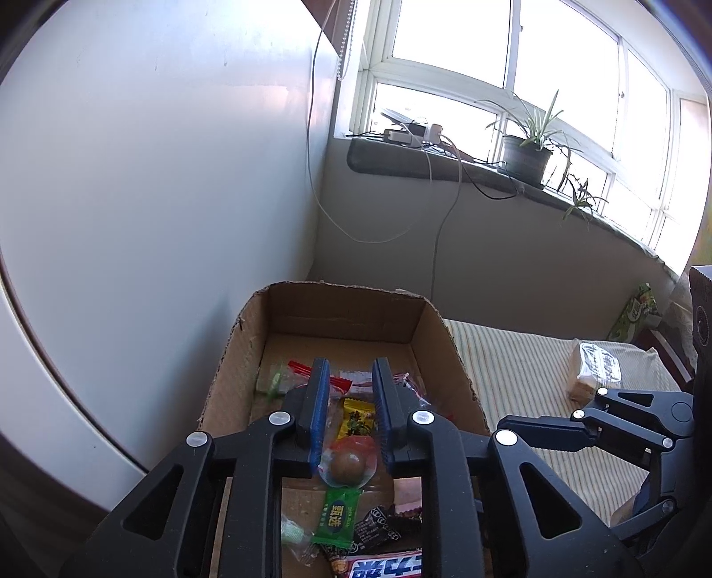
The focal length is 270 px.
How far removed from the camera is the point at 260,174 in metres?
0.257

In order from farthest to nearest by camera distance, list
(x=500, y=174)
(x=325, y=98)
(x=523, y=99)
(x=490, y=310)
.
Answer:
(x=523, y=99)
(x=490, y=310)
(x=500, y=174)
(x=325, y=98)

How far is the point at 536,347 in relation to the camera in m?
0.316

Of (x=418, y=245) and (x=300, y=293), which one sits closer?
(x=300, y=293)

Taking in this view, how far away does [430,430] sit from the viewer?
0.068 meters

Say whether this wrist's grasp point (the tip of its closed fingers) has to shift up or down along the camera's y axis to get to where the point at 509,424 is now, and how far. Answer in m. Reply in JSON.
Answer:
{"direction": "down", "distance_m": 0.035}

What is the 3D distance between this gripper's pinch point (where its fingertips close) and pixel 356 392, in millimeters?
98

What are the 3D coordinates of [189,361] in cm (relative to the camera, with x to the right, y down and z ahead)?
(-12.5, 5.2, 18.2)

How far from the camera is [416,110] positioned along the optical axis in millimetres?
1079

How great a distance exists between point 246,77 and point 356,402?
284mm

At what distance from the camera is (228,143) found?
17.6 centimetres

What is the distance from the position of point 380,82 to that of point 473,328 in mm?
1250

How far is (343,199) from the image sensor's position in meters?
0.609

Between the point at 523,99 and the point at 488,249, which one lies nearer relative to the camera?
the point at 488,249

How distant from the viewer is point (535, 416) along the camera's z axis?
0.221 m

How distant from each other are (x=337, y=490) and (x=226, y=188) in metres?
0.241

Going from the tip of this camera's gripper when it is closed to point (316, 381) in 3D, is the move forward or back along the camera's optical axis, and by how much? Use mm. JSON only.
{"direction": "back", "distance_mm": 36}

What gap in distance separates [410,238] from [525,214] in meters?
0.309

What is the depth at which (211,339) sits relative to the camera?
21.7 centimetres

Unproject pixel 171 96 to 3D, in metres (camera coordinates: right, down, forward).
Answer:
(-0.099, -0.110, 0.096)

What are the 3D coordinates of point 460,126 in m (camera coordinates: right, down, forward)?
(0.544, -0.837, 1.093)

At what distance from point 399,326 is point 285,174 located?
0.242 meters

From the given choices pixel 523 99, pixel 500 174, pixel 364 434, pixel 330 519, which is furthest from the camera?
pixel 523 99

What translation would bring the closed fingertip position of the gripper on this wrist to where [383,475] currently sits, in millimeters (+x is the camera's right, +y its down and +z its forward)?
(24, 95, 35)

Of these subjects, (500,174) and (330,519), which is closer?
(330,519)

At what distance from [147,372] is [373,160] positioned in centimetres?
57.6

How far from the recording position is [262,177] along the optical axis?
0.265 metres
